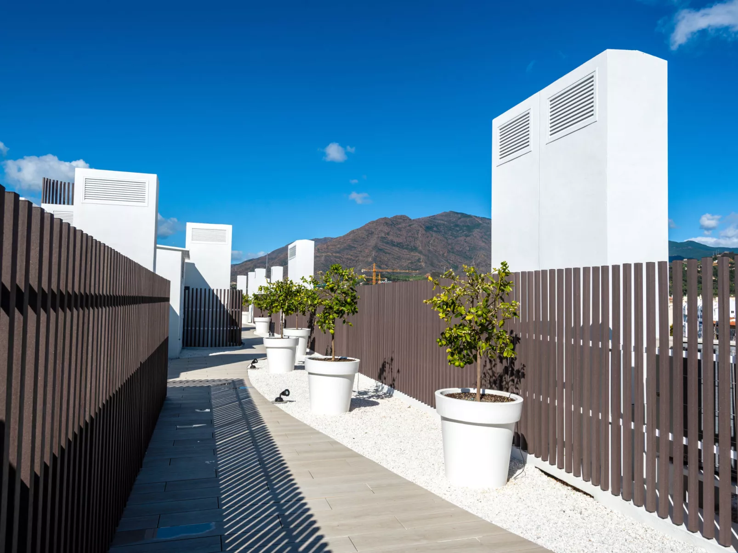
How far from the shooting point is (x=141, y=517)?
145 inches

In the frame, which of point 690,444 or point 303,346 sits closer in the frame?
point 690,444

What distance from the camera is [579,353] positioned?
4309 mm

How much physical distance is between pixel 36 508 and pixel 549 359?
4106mm

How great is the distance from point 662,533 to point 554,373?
57.7 inches

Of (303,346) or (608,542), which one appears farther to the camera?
(303,346)

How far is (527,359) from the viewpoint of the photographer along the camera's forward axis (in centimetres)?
497

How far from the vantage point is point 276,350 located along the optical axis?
451 inches

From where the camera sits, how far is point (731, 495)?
3.39 m

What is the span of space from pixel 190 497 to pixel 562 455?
10.7 feet

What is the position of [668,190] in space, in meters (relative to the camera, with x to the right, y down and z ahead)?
(3.22, -0.93, 5.37)

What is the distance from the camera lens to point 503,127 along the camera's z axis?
24.1 feet

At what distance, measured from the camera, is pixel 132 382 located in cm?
415

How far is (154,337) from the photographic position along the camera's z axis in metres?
6.09

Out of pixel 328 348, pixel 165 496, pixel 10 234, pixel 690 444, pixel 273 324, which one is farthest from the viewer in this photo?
pixel 273 324

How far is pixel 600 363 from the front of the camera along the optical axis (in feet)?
13.3

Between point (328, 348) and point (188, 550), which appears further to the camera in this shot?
point (328, 348)

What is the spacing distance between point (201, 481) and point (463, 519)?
2341mm

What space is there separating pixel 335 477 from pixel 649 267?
10.6 feet

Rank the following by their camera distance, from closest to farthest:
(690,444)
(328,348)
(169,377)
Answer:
(690,444)
(169,377)
(328,348)

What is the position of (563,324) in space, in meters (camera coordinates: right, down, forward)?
(1.76, 0.43, 4.52)

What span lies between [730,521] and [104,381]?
12.6 feet

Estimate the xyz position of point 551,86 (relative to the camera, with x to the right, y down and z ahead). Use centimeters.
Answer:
(230, -240, 629)
